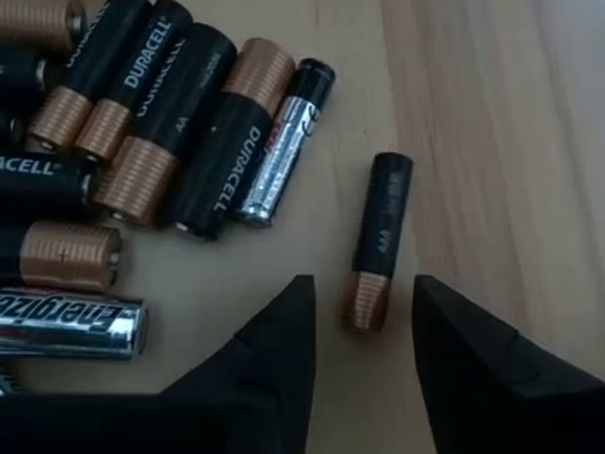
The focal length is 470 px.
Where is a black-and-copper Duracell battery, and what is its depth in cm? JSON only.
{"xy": [111, 117], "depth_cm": 10.4}
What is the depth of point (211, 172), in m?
0.101
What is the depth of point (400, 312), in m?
0.113
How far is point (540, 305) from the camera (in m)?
0.119
